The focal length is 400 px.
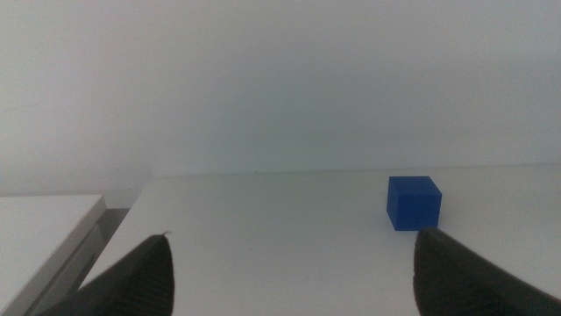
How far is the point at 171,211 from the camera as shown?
54.7 cm

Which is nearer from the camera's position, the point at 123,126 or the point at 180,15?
the point at 180,15

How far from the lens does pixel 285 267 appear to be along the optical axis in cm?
43.0

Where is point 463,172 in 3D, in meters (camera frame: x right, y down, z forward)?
(0.291, 0.023, 0.634)

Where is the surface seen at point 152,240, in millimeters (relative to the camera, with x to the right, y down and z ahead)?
(-35, 23, 111)

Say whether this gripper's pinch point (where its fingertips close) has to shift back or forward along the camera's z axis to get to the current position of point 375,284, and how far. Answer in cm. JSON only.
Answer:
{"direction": "forward", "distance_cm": 28.1}

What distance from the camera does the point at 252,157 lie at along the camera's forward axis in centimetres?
64.1

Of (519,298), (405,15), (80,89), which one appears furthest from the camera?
(80,89)

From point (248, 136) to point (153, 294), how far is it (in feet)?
1.736

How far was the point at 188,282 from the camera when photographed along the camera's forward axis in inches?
16.21

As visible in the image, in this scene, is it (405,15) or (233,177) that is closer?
(405,15)

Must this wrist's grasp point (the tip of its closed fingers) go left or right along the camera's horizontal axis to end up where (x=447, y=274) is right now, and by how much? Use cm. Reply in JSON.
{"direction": "right", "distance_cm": 3.7}

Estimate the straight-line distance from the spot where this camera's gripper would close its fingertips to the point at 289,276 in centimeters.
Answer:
31.0

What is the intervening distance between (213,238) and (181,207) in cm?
9.5

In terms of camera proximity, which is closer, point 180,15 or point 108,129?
point 180,15

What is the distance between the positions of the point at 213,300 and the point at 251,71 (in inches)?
13.17

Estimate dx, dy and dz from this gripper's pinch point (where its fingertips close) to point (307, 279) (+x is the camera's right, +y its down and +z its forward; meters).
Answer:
(0.024, 0.094, 0.291)

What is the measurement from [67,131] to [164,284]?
1.961ft

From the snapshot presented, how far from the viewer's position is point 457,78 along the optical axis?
23.39 inches

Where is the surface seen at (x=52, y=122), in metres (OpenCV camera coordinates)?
(-0.351, -0.055, 0.616)

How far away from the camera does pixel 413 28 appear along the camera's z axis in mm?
566

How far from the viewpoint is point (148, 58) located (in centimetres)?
58.0

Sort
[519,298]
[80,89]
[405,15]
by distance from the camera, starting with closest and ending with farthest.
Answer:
1. [519,298]
2. [405,15]
3. [80,89]

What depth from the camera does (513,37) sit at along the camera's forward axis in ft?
1.875

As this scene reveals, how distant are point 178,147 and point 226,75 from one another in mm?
140

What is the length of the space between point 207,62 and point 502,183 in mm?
475

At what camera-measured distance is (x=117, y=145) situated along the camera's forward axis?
0.632m
